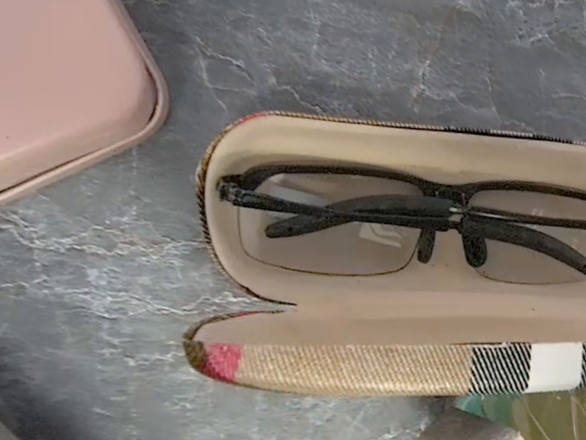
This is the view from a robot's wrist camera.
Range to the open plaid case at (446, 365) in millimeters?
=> 153
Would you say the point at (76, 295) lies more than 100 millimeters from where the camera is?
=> yes
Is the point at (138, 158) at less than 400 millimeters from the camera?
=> yes
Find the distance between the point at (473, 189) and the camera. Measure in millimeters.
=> 220
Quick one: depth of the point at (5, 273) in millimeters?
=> 229
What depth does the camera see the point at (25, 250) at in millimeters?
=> 230
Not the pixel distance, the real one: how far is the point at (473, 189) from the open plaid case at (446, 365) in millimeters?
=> 85
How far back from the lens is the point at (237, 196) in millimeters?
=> 204
